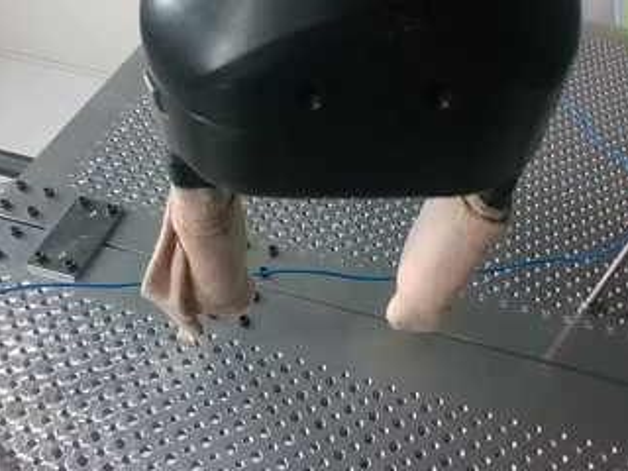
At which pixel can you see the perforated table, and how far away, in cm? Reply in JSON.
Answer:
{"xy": [342, 413], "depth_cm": 47.1}

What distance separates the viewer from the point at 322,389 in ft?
1.585

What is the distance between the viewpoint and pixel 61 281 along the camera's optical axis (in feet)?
1.747

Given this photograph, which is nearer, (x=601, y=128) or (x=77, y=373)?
(x=77, y=373)

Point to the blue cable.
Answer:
[332, 275]

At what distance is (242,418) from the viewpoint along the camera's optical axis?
18.04 inches

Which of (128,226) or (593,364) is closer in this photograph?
(593,364)

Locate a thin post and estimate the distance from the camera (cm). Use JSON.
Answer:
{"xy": [621, 258], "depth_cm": 53.6}

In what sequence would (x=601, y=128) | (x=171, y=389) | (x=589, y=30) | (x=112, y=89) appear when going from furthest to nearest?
(x=589, y=30), (x=601, y=128), (x=112, y=89), (x=171, y=389)

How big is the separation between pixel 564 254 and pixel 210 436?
15.96 inches

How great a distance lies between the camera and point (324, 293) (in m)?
0.555

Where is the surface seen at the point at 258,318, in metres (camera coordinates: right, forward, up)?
(-0.050, 0.526, -0.074)

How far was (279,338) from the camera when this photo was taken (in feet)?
1.687

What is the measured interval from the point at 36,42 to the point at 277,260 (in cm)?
177.1

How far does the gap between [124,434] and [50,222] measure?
0.245 m

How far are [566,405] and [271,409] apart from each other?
24.3 cm

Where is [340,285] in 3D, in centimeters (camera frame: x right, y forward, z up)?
(2.5, 56.5, -4.8)

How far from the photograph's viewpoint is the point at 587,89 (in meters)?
0.881

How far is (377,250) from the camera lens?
23.78 inches

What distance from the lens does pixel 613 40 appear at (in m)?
0.998
